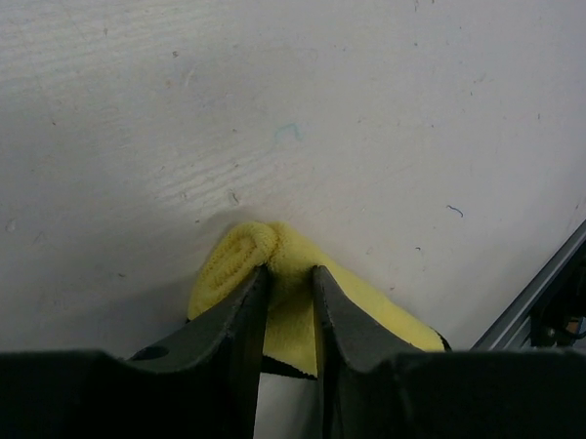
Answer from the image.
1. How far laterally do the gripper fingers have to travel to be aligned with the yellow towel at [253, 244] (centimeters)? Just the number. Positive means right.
-1.4
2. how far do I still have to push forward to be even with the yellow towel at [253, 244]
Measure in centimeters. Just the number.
0.8
